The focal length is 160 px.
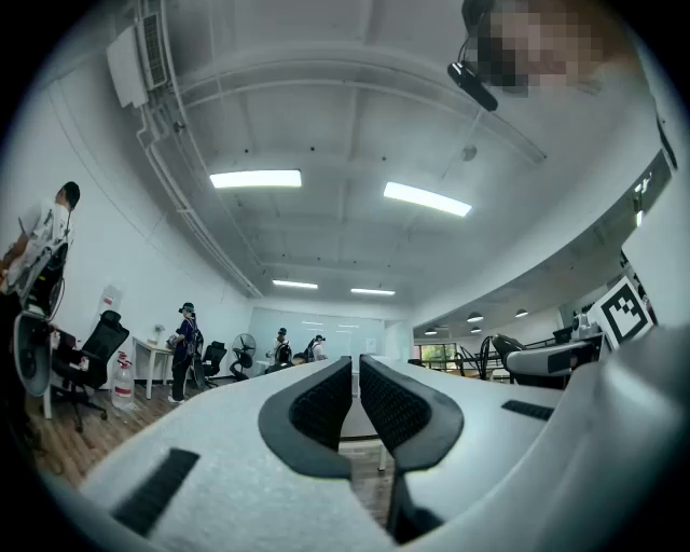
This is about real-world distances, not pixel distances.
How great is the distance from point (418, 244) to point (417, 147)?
2.436m

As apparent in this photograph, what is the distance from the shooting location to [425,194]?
1.641 m

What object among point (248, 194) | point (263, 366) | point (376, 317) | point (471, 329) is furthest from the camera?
point (471, 329)

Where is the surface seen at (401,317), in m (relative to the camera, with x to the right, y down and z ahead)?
(1.757, 1.403, 5.307)

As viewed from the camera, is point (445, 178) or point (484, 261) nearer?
point (445, 178)

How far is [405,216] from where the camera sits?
10.408ft

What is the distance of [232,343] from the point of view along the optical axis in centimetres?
383.2

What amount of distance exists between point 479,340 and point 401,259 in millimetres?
7231

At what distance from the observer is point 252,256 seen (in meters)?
4.269

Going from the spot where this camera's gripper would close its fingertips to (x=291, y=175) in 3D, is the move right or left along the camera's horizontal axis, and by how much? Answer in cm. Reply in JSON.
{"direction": "left", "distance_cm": 63.3}

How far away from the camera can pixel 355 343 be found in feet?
15.514

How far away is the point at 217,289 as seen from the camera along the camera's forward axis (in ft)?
11.087

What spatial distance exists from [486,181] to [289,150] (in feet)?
10.697

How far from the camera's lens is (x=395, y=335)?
208.90 inches

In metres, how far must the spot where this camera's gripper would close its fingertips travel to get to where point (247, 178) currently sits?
2.168

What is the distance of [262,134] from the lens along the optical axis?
1.695m

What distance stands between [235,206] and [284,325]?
353.7 cm

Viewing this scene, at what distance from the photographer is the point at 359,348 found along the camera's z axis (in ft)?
15.300

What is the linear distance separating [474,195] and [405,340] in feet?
15.076

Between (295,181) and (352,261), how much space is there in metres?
3.275

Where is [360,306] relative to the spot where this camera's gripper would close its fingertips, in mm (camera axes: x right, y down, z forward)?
(351, 960, 5228)

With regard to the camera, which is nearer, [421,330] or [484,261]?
[484,261]

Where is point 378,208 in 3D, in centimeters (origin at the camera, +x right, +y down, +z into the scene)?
(57.3, -133.6, 304.6)

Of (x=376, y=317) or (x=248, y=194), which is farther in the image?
(x=376, y=317)

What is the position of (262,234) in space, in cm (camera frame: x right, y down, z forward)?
(-220.2, -105.8, 376.1)

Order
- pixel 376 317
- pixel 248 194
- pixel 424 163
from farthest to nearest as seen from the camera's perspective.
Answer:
1. pixel 376 317
2. pixel 248 194
3. pixel 424 163

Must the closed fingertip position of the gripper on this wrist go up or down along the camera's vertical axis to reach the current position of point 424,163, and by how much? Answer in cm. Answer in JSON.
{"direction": "up", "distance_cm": 177.3}
